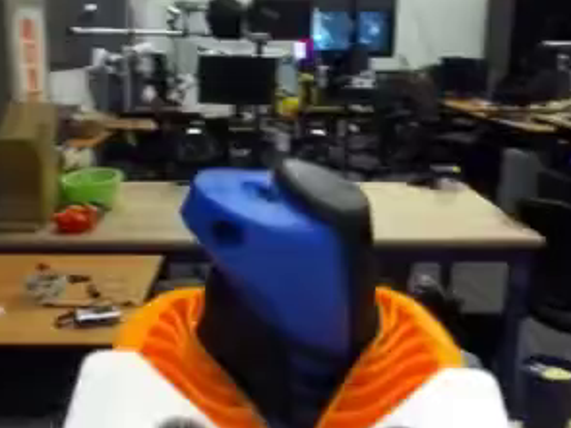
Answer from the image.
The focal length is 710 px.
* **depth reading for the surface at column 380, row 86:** 6.03 m
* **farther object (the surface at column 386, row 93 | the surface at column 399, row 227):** the surface at column 386, row 93
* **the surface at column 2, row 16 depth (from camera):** 2.50 m
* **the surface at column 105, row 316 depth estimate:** 1.53 m
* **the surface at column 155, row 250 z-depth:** 2.18 m
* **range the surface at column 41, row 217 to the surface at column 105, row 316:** 0.90 m
